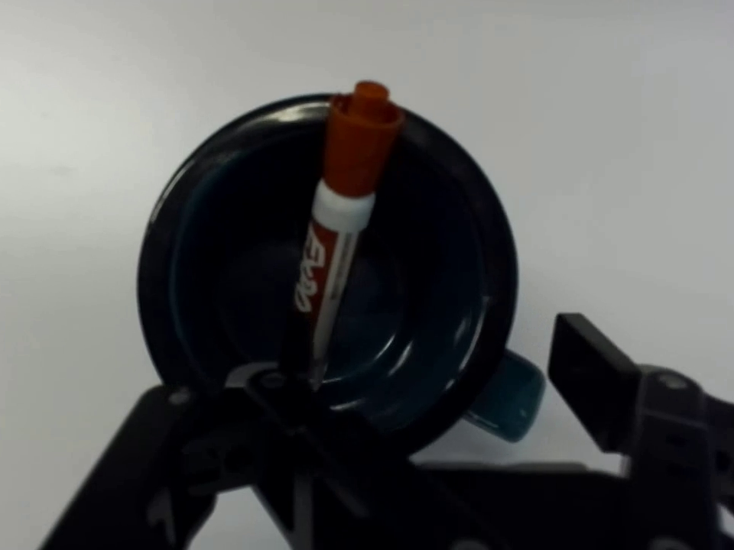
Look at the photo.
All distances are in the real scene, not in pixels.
<question>Please estimate how far pixel x=679, y=199 lies from pixel x=261, y=137.</question>
<answer>Approximately 215mm.</answer>
<question>Which of these is closer to the viewer: pixel x=86, y=418 or pixel x=683, y=238?</question>
<answer>Pixel x=86, y=418.</answer>
<question>Need to know if pixel x=679, y=199 is further from the camera than pixel x=522, y=380. True or false?</question>
<answer>True.</answer>
<question>Depth reading at pixel x=418, y=85?</question>
<answer>Approximately 256mm.</answer>
<question>Compute the depth of pixel x=484, y=440 in camera coordinates.</question>
<answer>Approximately 252mm.</answer>
<question>Is distance camera to pixel x=261, y=137 smaller than 100mm? True or false?</question>
<answer>False.</answer>
